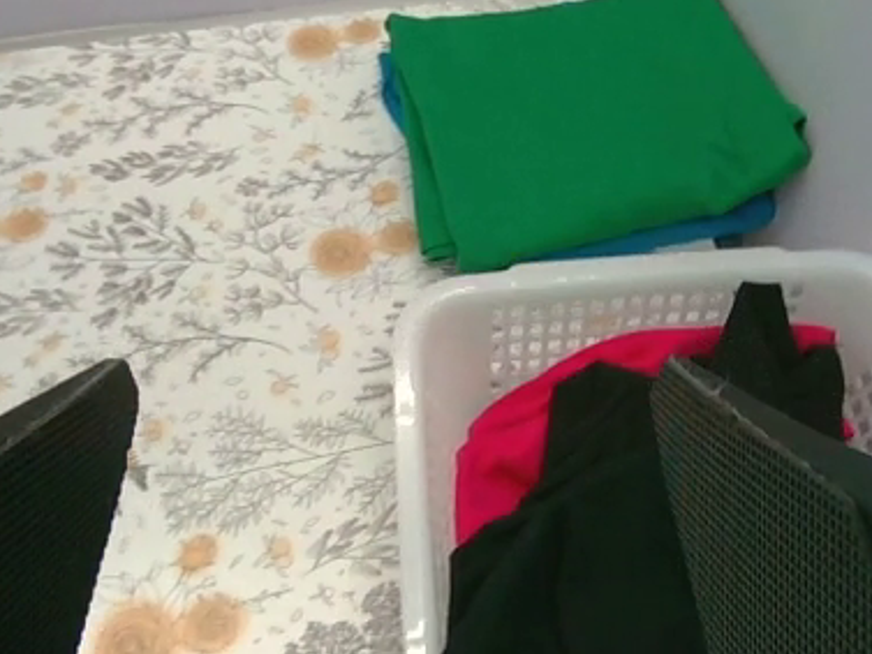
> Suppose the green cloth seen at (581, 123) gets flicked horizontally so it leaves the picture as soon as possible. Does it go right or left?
right
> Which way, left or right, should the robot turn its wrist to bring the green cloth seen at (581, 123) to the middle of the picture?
right
